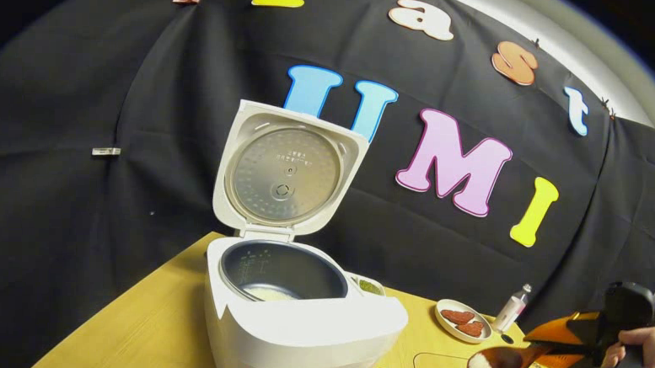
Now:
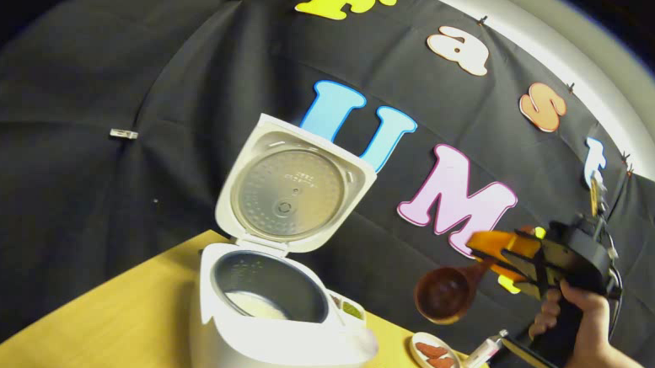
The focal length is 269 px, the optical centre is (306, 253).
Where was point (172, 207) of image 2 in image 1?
[169, 216]
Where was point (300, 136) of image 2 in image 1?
[285, 115]
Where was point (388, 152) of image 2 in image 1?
[375, 124]
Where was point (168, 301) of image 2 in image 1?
[182, 307]
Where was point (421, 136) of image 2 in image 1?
[405, 103]
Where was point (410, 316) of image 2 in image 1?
[429, 284]
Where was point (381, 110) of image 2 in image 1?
[359, 85]
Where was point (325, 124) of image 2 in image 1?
[307, 106]
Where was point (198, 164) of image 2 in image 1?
[187, 169]
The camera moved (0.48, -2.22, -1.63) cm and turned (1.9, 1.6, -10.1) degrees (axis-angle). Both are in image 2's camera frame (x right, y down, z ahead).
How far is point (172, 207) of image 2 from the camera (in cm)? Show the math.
In image 1: (169, 216)
Lens distortion: too large to triangulate
Depth ≈ 82.4 cm
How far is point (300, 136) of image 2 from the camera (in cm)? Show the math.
In image 1: (285, 115)
Lens distortion: too large to triangulate
Depth ≈ 37.5 cm
